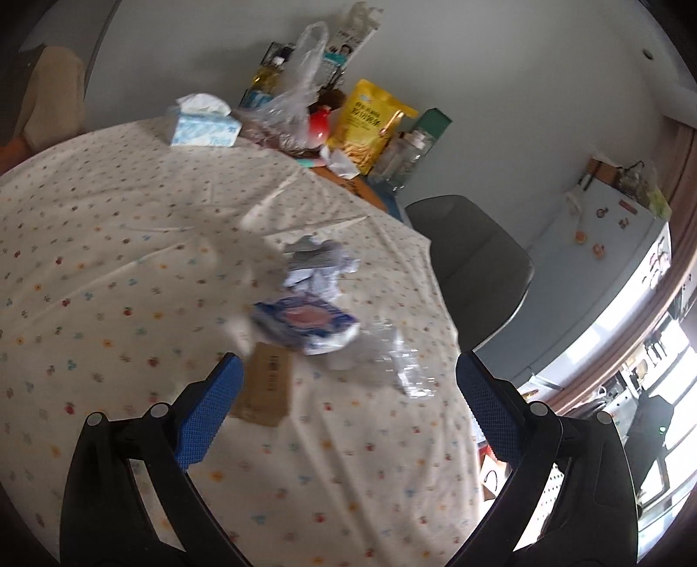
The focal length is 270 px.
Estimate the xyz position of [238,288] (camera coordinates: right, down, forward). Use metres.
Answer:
(-0.096, 0.008, 0.221)

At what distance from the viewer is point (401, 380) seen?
207 mm

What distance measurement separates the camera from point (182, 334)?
0.16m

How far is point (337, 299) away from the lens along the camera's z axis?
11.50 inches

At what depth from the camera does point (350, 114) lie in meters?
0.68

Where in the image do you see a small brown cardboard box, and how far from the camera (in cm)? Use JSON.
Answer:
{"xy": [263, 386], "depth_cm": 14.1}

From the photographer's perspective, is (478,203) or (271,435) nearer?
(271,435)

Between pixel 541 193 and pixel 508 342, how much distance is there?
0.70 meters

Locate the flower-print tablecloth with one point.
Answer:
[109,227]

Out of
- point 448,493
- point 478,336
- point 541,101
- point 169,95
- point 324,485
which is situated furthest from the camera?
point 169,95

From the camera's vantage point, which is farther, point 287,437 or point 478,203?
point 478,203

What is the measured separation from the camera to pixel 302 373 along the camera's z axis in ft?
0.65

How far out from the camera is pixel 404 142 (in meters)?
0.75

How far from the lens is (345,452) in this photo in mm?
164

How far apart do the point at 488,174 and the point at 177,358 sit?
1.18 m

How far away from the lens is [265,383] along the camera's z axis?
0.14 meters

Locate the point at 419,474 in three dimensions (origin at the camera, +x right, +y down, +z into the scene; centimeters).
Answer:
(5.9, 16.2, 17.4)

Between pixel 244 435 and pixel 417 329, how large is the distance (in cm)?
25.3

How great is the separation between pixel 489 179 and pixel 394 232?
71.8cm
